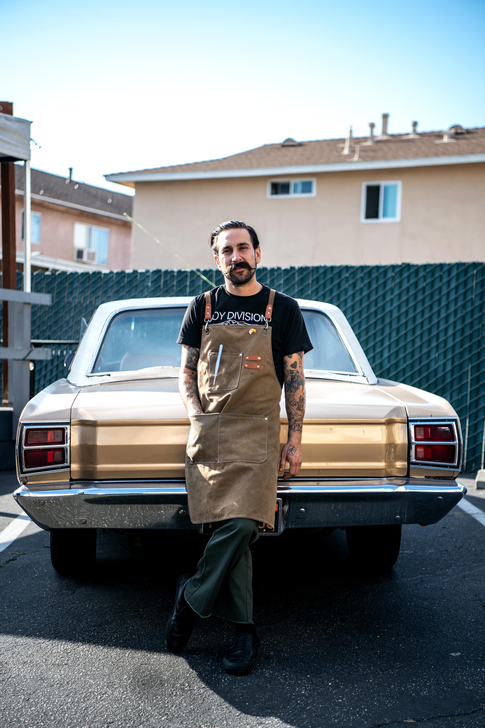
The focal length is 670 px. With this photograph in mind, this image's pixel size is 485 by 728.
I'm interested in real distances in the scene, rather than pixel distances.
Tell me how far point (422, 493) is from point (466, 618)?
0.81 meters

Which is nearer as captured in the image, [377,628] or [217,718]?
[217,718]

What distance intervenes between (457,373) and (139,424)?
17.6ft

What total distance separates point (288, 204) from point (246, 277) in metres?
16.5

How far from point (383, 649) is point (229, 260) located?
187 cm

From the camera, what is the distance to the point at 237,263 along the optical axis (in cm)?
297

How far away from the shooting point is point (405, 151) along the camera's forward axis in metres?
18.4

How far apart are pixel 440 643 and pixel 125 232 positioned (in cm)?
3130

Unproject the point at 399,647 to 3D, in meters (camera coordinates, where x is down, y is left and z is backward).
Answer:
(1.28, -0.71, -3.01)

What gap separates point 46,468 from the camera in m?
3.06

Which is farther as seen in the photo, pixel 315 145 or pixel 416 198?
pixel 315 145

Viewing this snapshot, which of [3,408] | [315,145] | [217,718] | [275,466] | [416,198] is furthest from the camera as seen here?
[315,145]

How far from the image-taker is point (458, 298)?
762 cm

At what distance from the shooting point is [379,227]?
17984 mm

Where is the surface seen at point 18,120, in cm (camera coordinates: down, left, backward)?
(-251, 232, -689)

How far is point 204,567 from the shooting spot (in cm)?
281

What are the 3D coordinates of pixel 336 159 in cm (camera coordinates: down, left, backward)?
(-570, -262, -1862)

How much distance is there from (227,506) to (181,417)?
52 cm

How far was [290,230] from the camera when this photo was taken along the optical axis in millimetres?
18766

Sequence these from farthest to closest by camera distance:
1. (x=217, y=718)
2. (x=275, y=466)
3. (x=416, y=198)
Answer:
(x=416, y=198)
(x=275, y=466)
(x=217, y=718)

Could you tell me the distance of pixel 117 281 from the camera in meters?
9.56

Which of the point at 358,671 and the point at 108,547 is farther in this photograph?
the point at 108,547

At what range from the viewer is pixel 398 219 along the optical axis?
17.8m
